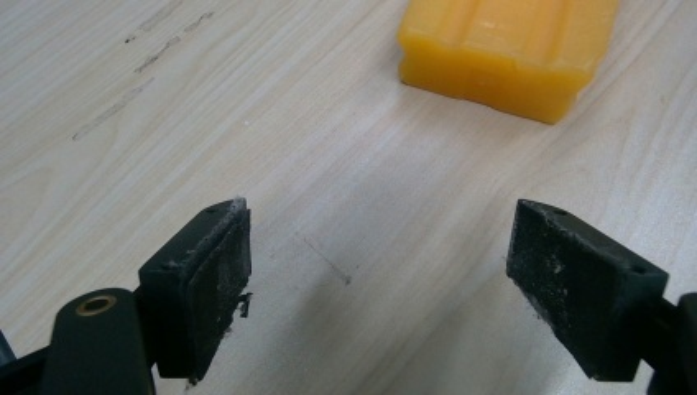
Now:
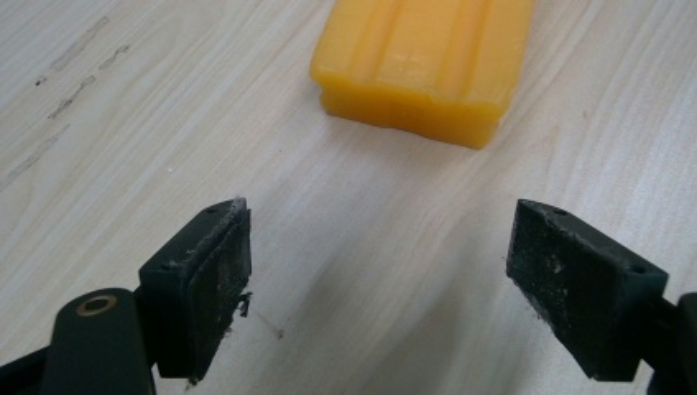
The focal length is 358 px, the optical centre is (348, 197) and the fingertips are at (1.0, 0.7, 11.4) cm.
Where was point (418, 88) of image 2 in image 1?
[506, 52]
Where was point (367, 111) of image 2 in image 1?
[445, 79]
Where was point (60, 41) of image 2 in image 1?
[150, 6]
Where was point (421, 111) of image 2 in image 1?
[501, 79]
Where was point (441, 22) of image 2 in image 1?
out of view
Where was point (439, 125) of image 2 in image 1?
[516, 96]
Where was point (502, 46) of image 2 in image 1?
[590, 19]
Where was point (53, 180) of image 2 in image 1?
[135, 126]
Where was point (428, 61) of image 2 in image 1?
[515, 29]
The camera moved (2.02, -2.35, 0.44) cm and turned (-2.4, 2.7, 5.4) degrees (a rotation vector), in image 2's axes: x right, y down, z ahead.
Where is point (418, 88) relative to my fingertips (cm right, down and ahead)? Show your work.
In image 1: (506, 52)
Lens distortion: small
With the camera's turn undone = (506, 52) rotated by (2.4, -2.7, -5.4) degrees = (474, 24)
Parallax in y = 24 - 88 = -64 px
Pixels from centre = 24 - 197 = -173 px
Depth = (focal length * move down - pixels from centre * move ahead) / parallax = (358 * (-2.35) - (-173) * 0.44) / (-64) = (-841.3 - (-76.12)) / (-64) = -765.18 / (-64) = 12.0 cm
Right of the camera = (x - centre x) * depth / focal length = (418 - 348) * 12.0 / 358 = 2.3 cm
Down from the camera = (y - centre y) * depth / focal length = (88 - 197) * 12.0 / 358 = -3.7 cm
From the fingertips = (right, down, depth) - fingertips = (2.3, -3.7, 12.0) - (1.0, 0.7, 11.4) = (1.3, -4.4, 0.6) cm
Would closing now pinch that exact spot? no
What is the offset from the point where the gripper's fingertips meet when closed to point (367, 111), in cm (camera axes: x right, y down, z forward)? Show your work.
In image 1: (445, 79)
Lens distortion: small
With the camera's turn undone = (445, 79) rotated by (2.4, -2.7, -5.4) degrees = (416, 56)
Parallax in y = 56 - 111 = -55 px
Pixels from centre = 56 - 197 = -141 px
Depth = (focal length * move down - pixels from centre * move ahead) / parallax = (358 * (-2.35) - (-141) * 0.44) / (-55) = (-841.3 - (-62.04)) / (-55) = -779.26 / (-55) = 14.2 cm
Right of the camera = (x - centre x) * depth / focal length = (367 - 348) * 14.2 / 358 = 0.8 cm
Down from the camera = (y - centre y) * depth / focal length = (111 - 197) * 14.2 / 358 = -3.4 cm
From the fingertips = (right, down, depth) - fingertips = (0.8, -3.4, 14.2) - (1.0, 0.7, 11.4) = (-0.2, -4.1, 2.8) cm
Would closing now pinch that exact spot? no
